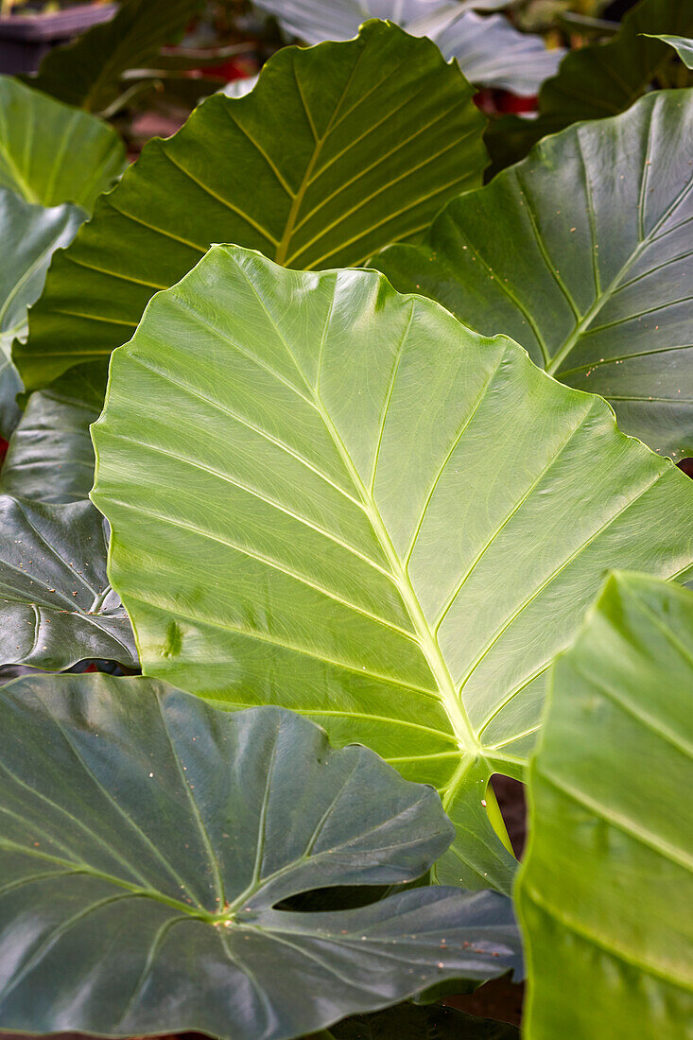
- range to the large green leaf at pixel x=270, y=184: 1.045 metres.
